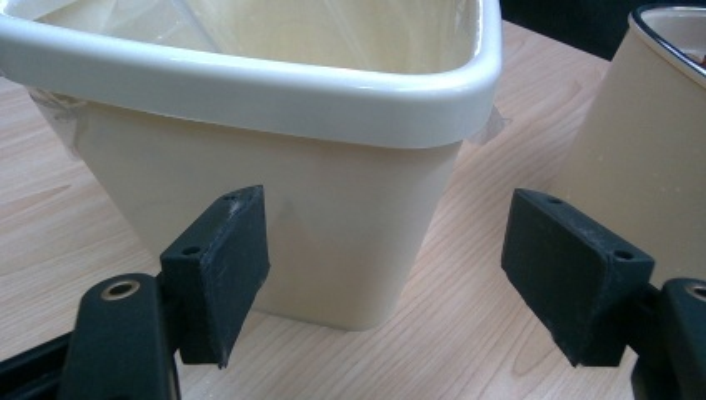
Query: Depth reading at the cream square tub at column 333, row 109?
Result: about 9.1 cm
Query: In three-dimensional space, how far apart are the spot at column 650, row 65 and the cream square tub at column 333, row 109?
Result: about 16.7 cm
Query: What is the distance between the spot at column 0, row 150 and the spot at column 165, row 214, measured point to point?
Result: about 23.2 cm
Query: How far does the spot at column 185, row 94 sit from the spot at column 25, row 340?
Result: about 17.8 cm
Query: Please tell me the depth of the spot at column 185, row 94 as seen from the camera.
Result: about 9.5 cm
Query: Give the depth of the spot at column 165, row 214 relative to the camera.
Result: about 14.9 cm
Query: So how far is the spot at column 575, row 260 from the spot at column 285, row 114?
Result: about 7.5 cm
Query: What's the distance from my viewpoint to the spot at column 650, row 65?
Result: about 16.7 cm
